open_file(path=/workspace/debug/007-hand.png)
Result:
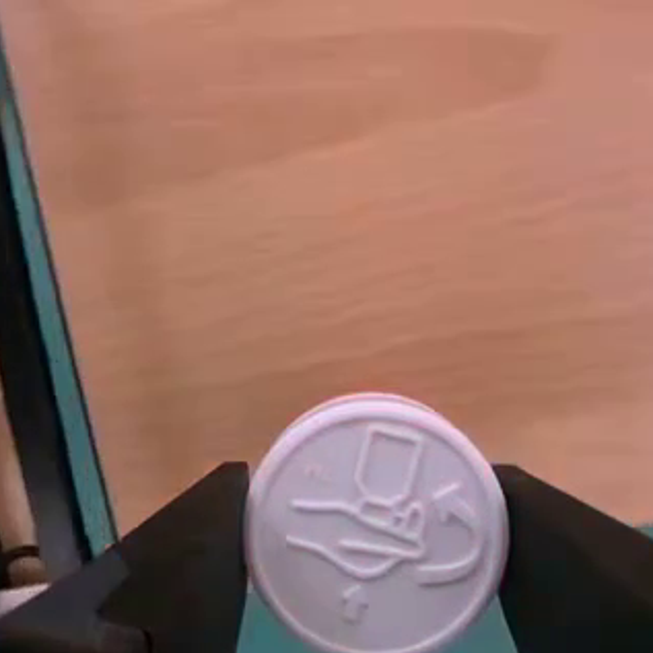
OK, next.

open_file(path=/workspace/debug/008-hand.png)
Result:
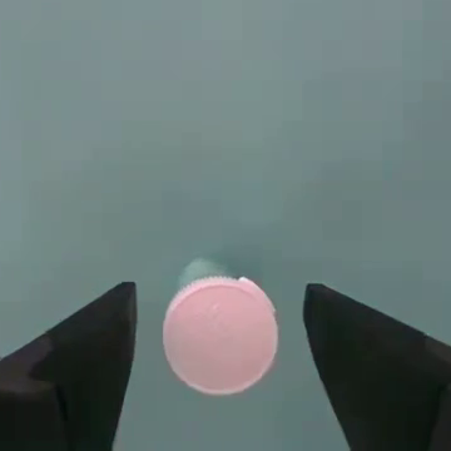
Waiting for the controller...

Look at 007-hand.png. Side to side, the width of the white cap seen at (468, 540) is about 36 mm.
